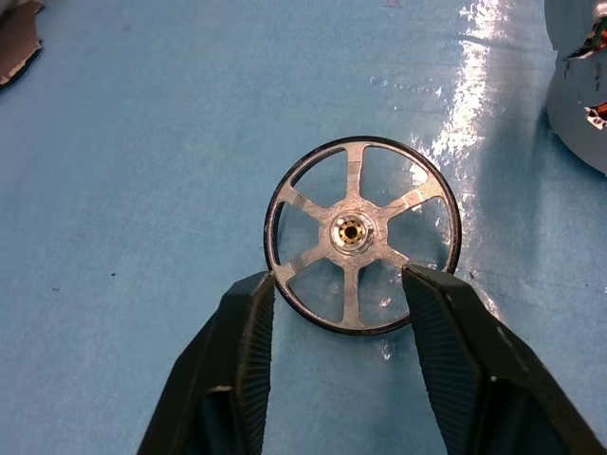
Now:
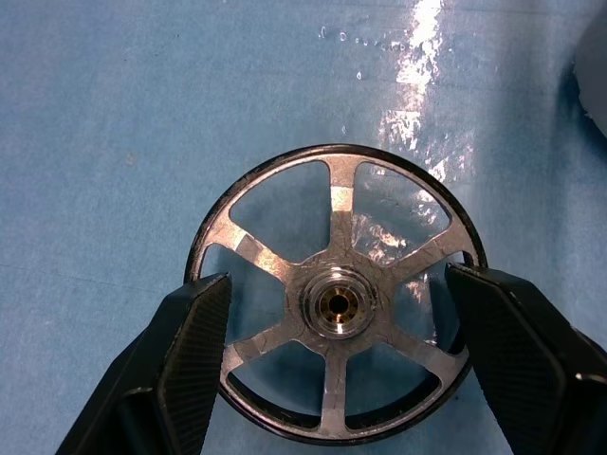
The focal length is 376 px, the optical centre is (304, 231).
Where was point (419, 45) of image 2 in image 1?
[439, 88]
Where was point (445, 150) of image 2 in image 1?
[453, 156]
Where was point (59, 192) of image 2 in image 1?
[183, 177]
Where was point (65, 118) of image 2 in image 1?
[192, 131]
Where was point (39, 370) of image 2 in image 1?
[158, 292]
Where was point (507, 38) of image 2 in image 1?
[502, 84]
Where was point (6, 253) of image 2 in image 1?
[143, 216]
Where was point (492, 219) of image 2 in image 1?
[486, 202]
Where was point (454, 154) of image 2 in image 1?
[460, 159]
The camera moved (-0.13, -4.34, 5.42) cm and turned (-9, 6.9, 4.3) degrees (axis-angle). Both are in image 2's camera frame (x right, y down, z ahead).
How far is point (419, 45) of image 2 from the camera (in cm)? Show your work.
In image 1: (439, 88)
Lens distortion: small
With the camera's turn undone = (439, 88) rotated by (9, -6.9, -4.3) degrees = (384, 13)
Parallax in x = 384 - 419 = -35 px
Pixels from centre = 384 - 304 = 80 px
Depth = (focal length × move right - pixels from centre × move ahead) / parallax = (376 × (-0.13) - 80 × 5.42) / (-35) = (-48.88 - 433.6) / (-35) = -482.48 / (-35) = 13.8 cm
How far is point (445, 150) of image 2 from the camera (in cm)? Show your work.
In image 1: (453, 156)
Lens distortion: small
With the camera's turn undone = (453, 156) rotated by (9, -6.9, -4.3) degrees = (400, 87)
Parallax in y = 87 - 150 = -63 px
Pixels from centre = 87 - 231 = -144 px
Depth = (focal length × move down - pixels from centre × move ahead) / parallax = (376 × (-4.34) - (-144) × 5.42) / (-63) = (-1631.84 - (-780.48)) / (-63) = -851.36 / (-63) = 13.5 cm
